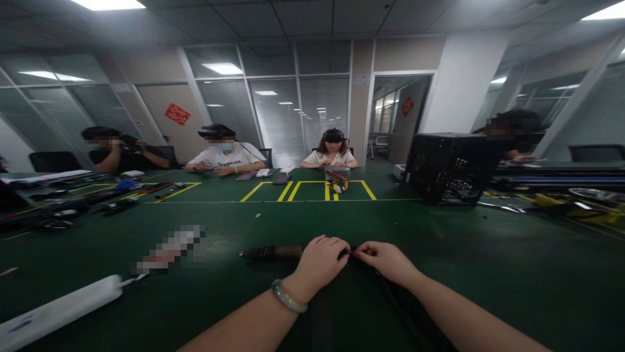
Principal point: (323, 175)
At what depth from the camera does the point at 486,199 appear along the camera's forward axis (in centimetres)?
67.3

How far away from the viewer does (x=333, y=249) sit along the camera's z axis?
0.323 m

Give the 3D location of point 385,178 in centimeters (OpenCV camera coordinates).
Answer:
(43.0, 3.2, 104.9)

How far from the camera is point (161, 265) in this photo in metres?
0.392

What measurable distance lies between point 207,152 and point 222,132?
0.997 feet

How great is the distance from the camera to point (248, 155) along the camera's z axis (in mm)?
1210

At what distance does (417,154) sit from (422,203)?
309mm

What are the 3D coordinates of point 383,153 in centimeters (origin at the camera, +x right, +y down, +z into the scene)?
(191.9, -89.5, 485.3)

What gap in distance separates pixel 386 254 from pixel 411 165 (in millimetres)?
640

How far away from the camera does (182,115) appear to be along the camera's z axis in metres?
2.874

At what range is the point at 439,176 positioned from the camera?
58.8cm

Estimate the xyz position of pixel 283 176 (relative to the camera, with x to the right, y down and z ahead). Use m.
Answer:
(-0.282, 0.019, 1.061)

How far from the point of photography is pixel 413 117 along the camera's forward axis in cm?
289.4

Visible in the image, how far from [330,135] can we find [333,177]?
0.571 meters

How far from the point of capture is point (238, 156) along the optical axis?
125.2cm

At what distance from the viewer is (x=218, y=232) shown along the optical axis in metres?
0.487
